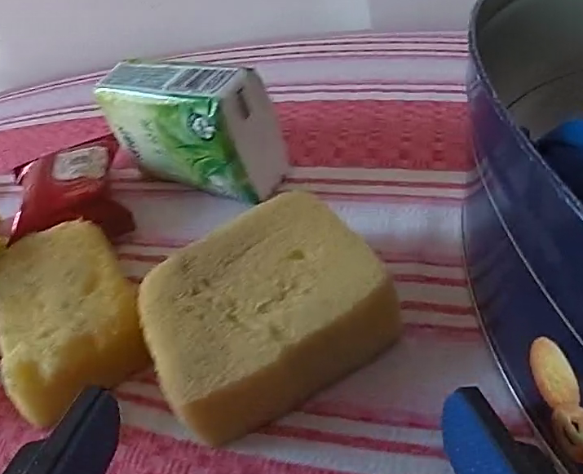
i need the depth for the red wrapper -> 0.189 meters
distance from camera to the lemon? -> not visible
